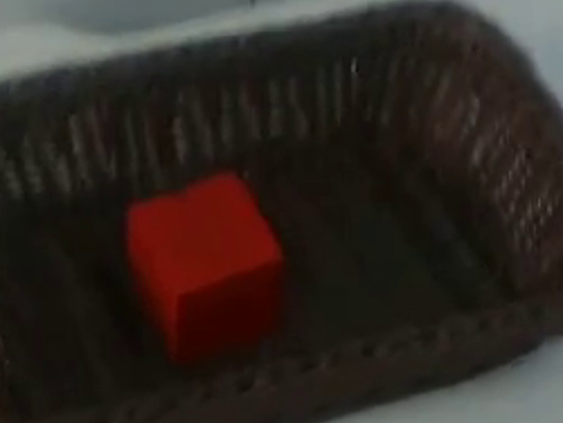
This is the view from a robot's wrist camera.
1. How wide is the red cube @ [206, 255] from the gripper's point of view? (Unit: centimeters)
6.0 centimeters.
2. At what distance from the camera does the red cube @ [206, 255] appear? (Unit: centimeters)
54.4 centimeters.
